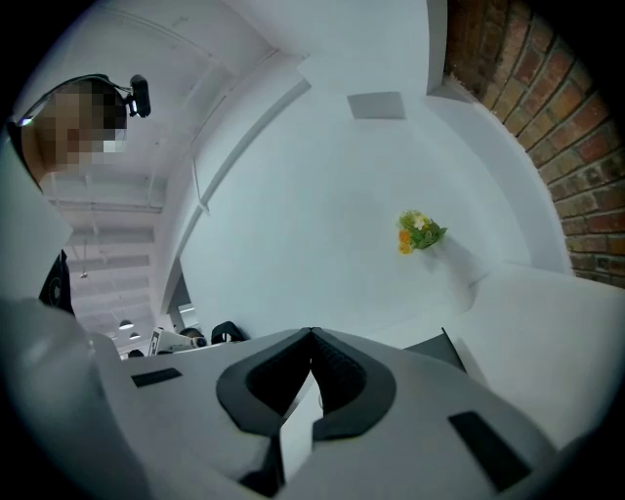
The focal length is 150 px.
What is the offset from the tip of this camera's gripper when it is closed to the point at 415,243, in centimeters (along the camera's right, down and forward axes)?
(28.4, -7.5, 24.3)

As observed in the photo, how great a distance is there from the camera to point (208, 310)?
115.2 centimetres

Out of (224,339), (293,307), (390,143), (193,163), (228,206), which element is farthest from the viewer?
(193,163)

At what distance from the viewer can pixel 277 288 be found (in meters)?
0.745

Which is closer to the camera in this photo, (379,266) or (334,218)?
(379,266)

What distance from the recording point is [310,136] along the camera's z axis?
642 mm

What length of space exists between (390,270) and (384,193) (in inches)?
11.39

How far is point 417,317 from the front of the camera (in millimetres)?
459

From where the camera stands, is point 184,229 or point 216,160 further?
point 184,229

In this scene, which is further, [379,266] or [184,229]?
[184,229]

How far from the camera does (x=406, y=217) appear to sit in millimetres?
375

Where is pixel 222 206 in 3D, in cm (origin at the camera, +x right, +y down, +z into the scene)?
(-67.5, -34.0, 98.2)

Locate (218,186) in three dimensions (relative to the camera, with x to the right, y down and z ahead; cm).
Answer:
(-76.0, -53.3, 101.9)

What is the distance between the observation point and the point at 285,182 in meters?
0.712

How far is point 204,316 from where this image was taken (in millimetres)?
1211

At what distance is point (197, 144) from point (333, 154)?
1684mm

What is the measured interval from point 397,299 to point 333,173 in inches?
22.82

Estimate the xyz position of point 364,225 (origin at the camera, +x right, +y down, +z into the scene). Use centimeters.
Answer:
(20.3, -10.3, 54.8)

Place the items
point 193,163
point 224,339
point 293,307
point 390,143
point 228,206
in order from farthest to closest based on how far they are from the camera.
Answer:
1. point 193,163
2. point 228,206
3. point 224,339
4. point 293,307
5. point 390,143

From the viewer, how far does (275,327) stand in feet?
2.496

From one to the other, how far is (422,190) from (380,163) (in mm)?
194

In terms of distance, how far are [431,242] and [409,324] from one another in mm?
319

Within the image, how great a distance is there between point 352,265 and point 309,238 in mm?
222

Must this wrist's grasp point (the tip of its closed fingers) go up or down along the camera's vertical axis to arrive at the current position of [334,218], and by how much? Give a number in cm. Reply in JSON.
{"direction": "up", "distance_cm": 19.3}

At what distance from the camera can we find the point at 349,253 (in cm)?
57.9

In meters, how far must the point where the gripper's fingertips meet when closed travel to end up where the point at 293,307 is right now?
0.643

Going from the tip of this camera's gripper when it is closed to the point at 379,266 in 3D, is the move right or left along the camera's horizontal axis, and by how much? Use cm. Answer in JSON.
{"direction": "right", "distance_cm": 26.1}
